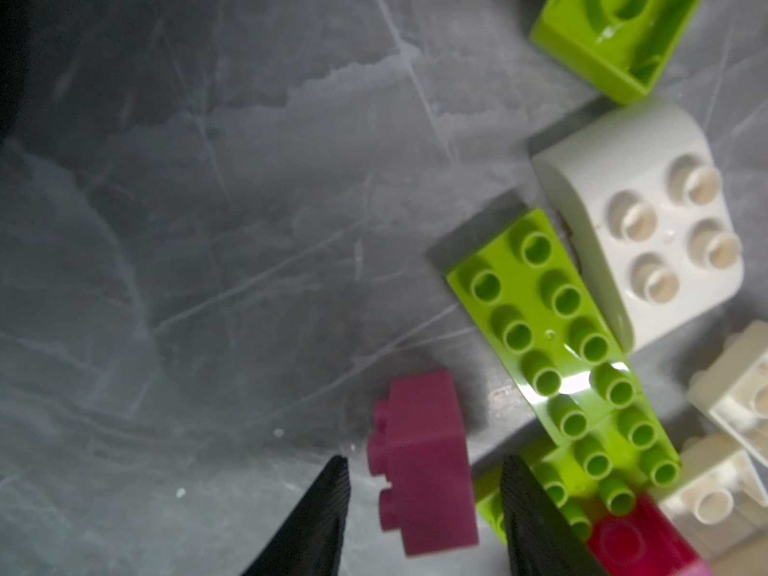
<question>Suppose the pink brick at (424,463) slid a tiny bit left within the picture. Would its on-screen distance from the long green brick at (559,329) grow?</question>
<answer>Yes.</answer>
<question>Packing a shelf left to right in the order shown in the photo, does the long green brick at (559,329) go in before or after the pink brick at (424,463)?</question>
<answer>After.</answer>
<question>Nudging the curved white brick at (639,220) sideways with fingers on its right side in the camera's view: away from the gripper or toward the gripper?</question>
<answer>Toward the gripper.</answer>
